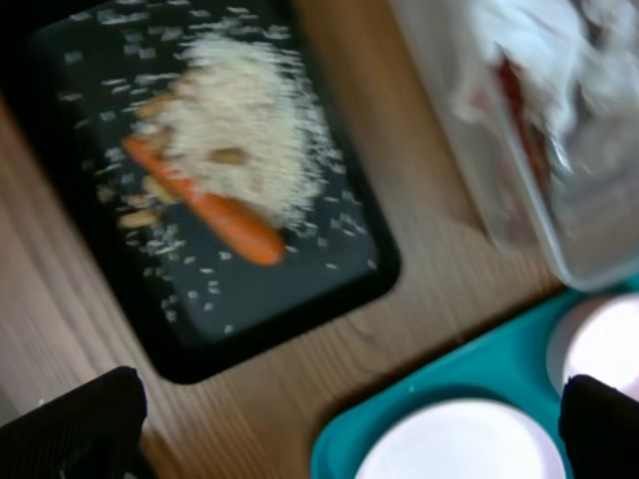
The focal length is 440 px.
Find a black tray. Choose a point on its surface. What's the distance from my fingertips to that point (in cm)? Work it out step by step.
Where the fingertips would meet: pixel (349, 392), depth: about 9.5 cm
Black tray: pixel (50, 51), depth: about 29.3 cm
Ahead = object depth - fingertip depth = 29.3 - 9.5 = 19.8 cm
Right of the fingertips: about -20.4 cm
Down from the fingertips: about -15.9 cm
Straight-line distance = sqrt(ahead^2 + right^2 + down^2) = sqrt(19.8^2 + (-20.4)^2 + (-15.9)^2) = 32.6 cm
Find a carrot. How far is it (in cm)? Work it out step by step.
Location: (246, 231)
Edges: (127, 138), (280, 260)
Apparent size = sqrt((280 - 127)^2 + (260 - 138)^2) = 196 px
True size: about 13.3 cm
Distance from the camera = focal length * true size / apparent size = 440 * 13.3 / 196 = 29.9 cm
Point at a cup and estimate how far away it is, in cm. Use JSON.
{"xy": [627, 339], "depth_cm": 36.9}
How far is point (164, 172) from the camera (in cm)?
29.5
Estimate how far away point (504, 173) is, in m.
0.330
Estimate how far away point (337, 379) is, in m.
0.355
